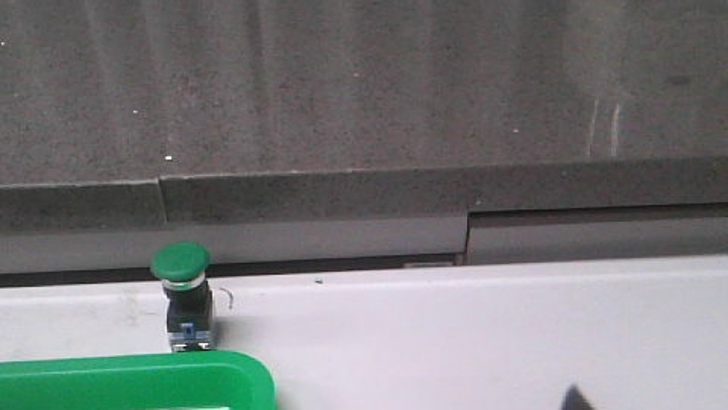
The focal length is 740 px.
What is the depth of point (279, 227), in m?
0.573
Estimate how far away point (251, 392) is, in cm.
45.9
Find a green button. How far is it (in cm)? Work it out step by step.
Position in the image: (182, 260)
Edge pixels: (153, 261), (208, 261)
Size in pixels = 208 - 153 = 55 px
True size ≈ 3.6 cm
Distance from the camera = focal length · true size / size in pixels = 740 · 3.6 / 55 = 48.4 cm
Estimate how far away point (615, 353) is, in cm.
51.0
